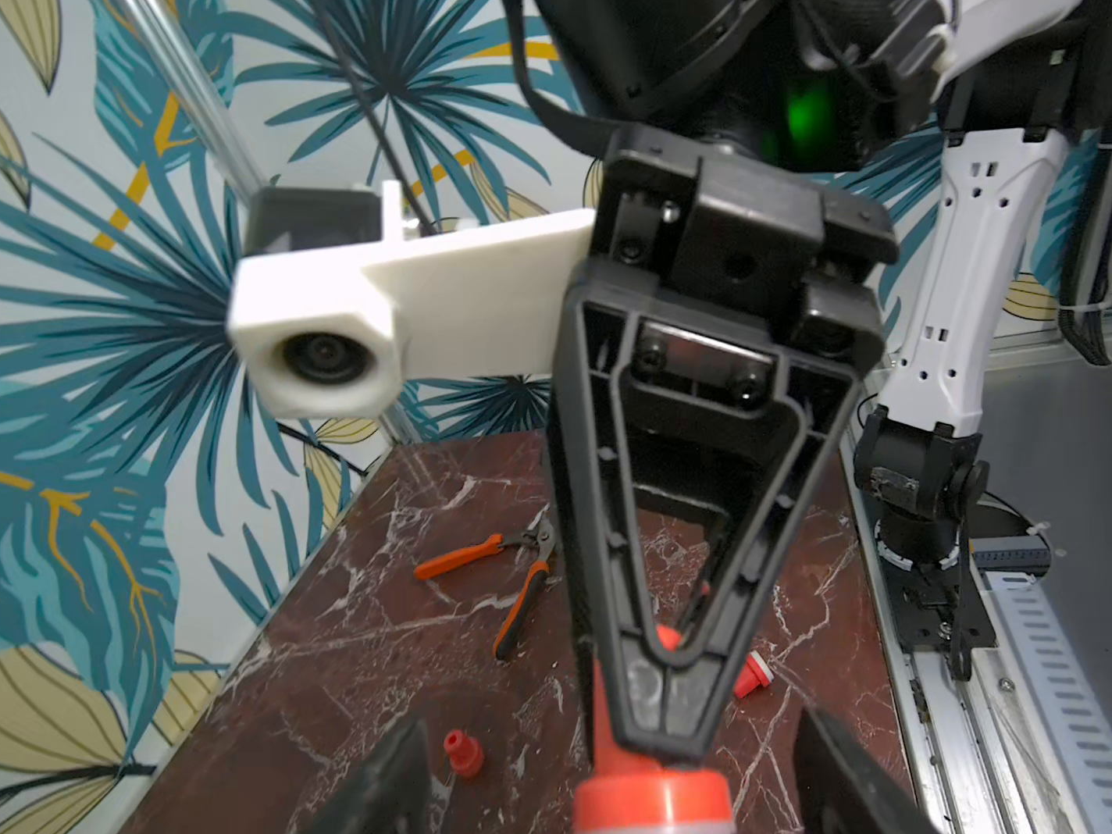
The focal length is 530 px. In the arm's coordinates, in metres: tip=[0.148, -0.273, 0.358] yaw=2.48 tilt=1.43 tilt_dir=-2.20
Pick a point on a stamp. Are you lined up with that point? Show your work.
Stamp: at (650, 810)
Going straight down, the gripper lands at: (612, 730)
Gap right in the picture ≈ 0.007 m
Gap up in the picture ≈ -0.016 m
Picture right, in the arm's axes = (cos(yaw), sin(yaw)) = (cos(2.48), sin(2.48)) = (-0.789, 0.614)
Picture up, in the arm's axes = (-sin(yaw), cos(yaw)) = (-0.614, -0.789)
Move = gap right * picture right + gap up * picture up = 0.007 * (-0.789, 0.614) + (-0.016) * (-0.614, -0.789) = (0.004, 0.017) m
Target = tip + move = (0.148, -0.273) + (0.004, 0.017) = (0.152, -0.256) m
Distance to move = sqrt(0.004^2 + 0.017^2) = 0.017 m
Lined up (within 0.02 m)? 0.017 < 0.02, so yes
